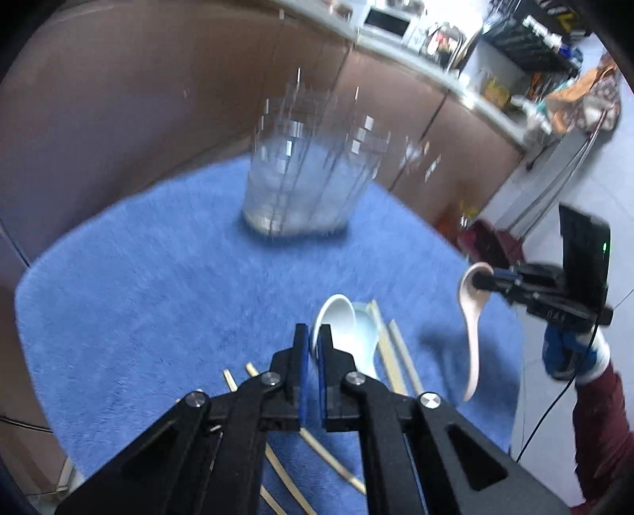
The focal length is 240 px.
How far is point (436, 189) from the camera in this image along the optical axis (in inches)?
40.07

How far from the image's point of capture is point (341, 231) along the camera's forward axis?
1.027 feet

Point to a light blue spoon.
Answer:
(367, 337)

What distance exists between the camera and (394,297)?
0.900 ft

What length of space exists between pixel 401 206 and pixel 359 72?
2.615ft

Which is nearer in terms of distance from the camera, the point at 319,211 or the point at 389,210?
the point at 319,211

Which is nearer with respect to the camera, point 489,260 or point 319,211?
point 319,211

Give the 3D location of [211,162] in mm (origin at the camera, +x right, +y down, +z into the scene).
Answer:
(-209, -212, 431)

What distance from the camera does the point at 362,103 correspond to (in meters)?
0.874

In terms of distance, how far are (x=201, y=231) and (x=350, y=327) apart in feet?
0.607

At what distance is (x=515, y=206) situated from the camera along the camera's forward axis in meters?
0.725

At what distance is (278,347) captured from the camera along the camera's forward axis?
7.75 inches

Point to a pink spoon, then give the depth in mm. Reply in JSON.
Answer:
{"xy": [472, 317], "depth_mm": 193}

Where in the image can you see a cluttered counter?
[436, 48]

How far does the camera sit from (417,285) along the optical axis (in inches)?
11.80

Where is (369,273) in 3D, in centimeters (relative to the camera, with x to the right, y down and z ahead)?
(6.6, 0.9, 28.3)

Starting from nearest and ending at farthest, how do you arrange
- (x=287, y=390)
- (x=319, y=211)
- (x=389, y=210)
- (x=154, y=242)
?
(x=287, y=390), (x=154, y=242), (x=319, y=211), (x=389, y=210)

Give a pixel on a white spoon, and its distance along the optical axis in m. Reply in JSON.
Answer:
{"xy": [335, 313], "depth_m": 0.148}

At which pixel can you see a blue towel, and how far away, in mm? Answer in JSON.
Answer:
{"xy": [159, 297], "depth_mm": 183}

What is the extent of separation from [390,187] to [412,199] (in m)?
0.128

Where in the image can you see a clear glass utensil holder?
(305,178)

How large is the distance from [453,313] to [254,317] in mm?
260

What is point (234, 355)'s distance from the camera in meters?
0.179
